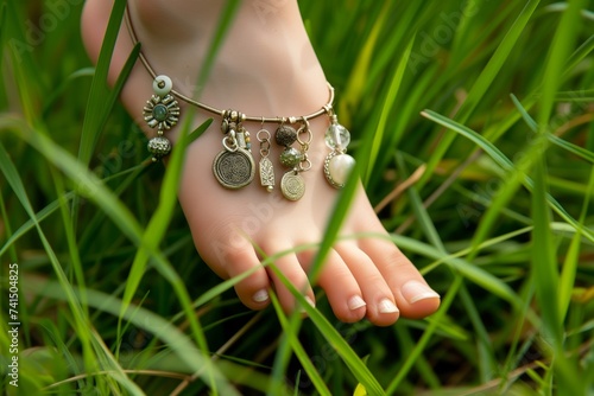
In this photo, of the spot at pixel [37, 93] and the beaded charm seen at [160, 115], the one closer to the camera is the beaded charm seen at [160, 115].
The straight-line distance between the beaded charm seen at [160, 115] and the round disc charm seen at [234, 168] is 0.034 metres.
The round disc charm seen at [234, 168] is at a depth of 0.400 metres.
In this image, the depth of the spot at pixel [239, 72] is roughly 0.405 metres.
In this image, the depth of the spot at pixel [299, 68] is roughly 0.417 metres.
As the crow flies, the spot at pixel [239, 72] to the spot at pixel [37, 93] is 0.134 metres.
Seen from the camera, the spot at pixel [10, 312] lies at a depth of 0.394 metres.
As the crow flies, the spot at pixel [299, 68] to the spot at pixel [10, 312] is 0.138 metres.
